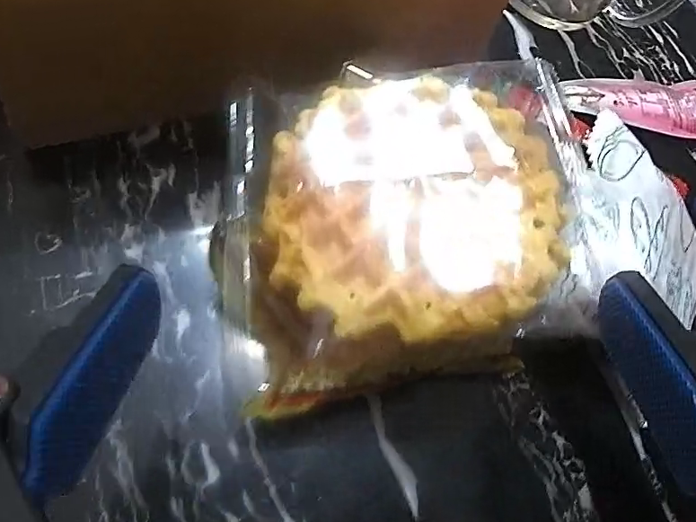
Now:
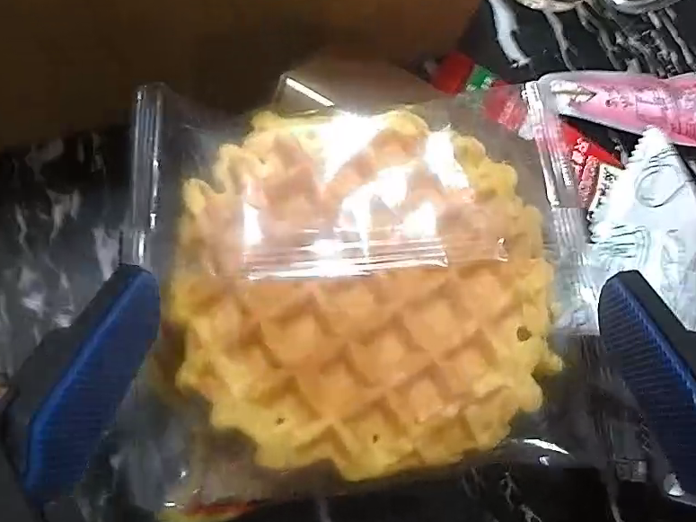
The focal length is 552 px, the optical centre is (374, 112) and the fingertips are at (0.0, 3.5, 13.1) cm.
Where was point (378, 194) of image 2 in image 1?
[416, 127]
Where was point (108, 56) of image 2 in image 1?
[202, 53]
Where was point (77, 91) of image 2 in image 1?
[178, 80]
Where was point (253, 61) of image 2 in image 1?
[317, 60]
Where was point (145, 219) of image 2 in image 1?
[241, 167]
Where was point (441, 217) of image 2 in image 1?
[467, 144]
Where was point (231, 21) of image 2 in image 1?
[297, 27]
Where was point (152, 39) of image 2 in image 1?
[237, 40]
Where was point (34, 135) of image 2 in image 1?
[135, 122]
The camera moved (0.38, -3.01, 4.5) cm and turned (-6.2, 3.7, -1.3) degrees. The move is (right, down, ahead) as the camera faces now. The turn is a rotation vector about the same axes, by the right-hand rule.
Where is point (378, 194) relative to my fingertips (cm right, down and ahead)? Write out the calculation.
Same point in image 1: (416, 127)
Lens distortion: small
With the camera's turn undone = (416, 127) rotated by (6.2, -3.7, 1.3) degrees = (381, 68)
Parallax in y = 68 - 194 = -126 px
Pixels from centre = 68 - 112 = -44 px
Depth = (focal length × move down - pixels from centre × move ahead) / parallax = (552 × (-3.01) - (-44) × 4.5) / (-126) = (-1661.52 - (-198)) / (-126) = -1463.52 / (-126) = 11.6 cm
Right of the camera = (x - centre x) × depth / focal length = (378 - 374) × 11.6 / 552 = 0.1 cm
Down from the camera = (y - centre y) × depth / focal length = (194 - 112) × 11.6 / 552 = 1.7 cm
Offset = (right, down, depth) - fingertips = (0.1, 1.7, 11.6) - (0.0, 3.5, 13.1) = (0.1, -1.8, -1.5) cm
Would the fingertips close on that exact spot? no
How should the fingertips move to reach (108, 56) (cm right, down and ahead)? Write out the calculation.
Same point in image 1: (202, 53)
Lens distortion: large, but it has little effect on this depth
With the camera's turn undone = (202, 53) rotated by (6.2, -3.7, 1.3) degrees = (161, -15)
Parallax in y = -15 - 56 = -71 px
Pixels from centre = -15 - 112 = -127 px
Depth = (focal length × move down - pixels from centre × move ahead) / parallax = (552 × (-3.01) - (-127) × 4.5) / (-71) = (-1661.52 - (-571.5)) / (-71) = -1090.02 / (-71) = 15.4 cm
Right of the camera ≈ -8.1 cm
Down from the camera ≈ -1.7 cm
Offset = (right, down, depth) - fingertips = (-8.1, -1.7, 15.4) - (0.0, 3.5, 13.1) = (-8.1, -5.2, 2.3) cm
Would the fingertips close on that exact spot? no
